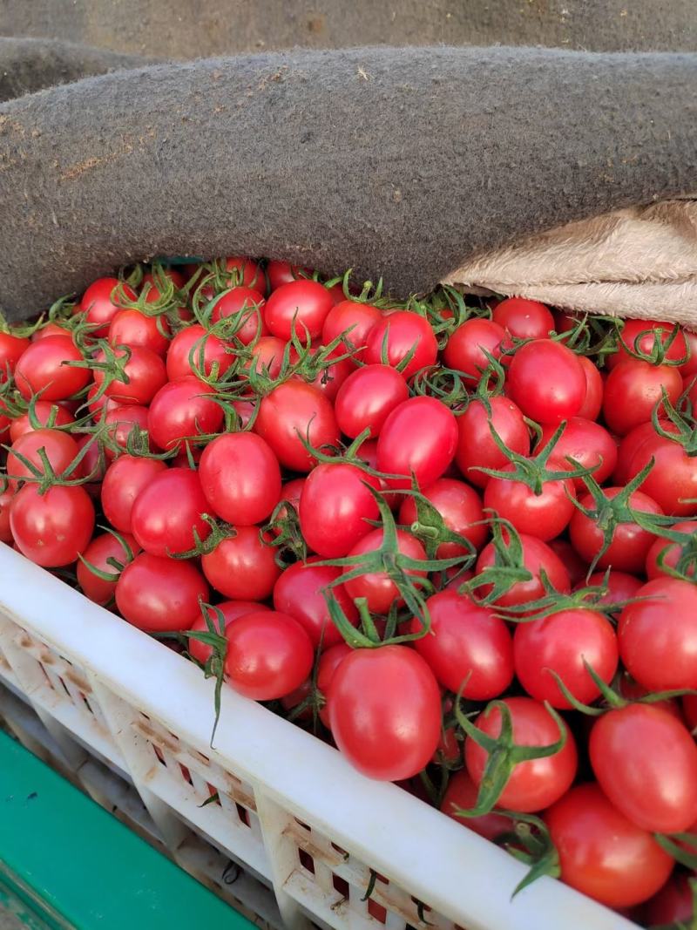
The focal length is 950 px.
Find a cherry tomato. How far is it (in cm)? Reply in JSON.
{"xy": [385, 711], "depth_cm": 25.4}
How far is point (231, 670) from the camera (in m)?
0.285
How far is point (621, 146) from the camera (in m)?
0.343
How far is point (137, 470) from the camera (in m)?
0.344
